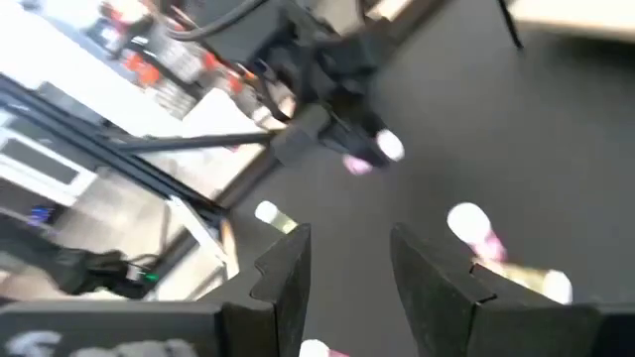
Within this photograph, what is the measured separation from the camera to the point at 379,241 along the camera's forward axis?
365 millimetres

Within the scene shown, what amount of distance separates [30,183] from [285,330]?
19.324ft

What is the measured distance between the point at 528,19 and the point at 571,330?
41.2cm

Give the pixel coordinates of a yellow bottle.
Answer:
[526,283]

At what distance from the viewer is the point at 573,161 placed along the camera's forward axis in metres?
0.28

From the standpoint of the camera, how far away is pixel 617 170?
0.25 m

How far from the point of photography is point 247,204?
60.5 cm

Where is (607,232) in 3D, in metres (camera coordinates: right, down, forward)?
(0.214, 0.039, 0.235)

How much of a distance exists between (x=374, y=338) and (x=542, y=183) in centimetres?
21.0

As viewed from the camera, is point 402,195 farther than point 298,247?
Yes

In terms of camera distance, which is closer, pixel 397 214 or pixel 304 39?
pixel 304 39

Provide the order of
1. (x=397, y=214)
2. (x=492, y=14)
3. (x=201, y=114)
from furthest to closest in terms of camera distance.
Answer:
(x=201, y=114), (x=492, y=14), (x=397, y=214)

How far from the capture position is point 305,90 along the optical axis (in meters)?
0.30

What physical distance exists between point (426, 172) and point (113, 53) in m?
2.48

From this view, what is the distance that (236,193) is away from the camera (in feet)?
2.06

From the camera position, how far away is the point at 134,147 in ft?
1.69

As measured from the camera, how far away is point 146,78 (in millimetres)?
2281

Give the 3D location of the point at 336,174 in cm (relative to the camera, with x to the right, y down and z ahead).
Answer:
(2.7, -0.9, 48.3)
